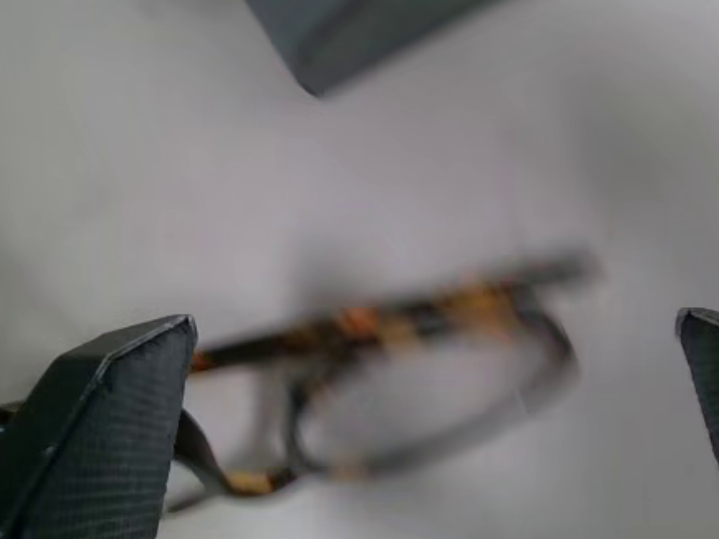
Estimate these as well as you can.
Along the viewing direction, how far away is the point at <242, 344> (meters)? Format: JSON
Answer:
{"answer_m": 0.137}
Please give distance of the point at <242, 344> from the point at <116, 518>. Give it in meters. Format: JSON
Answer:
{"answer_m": 0.066}
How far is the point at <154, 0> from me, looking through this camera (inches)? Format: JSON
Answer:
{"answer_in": 6.4}
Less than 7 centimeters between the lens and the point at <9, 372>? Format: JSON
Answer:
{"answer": false}
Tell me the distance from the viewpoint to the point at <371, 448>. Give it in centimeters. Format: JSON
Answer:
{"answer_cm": 13.0}
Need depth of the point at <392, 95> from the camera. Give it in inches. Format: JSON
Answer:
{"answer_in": 6.0}
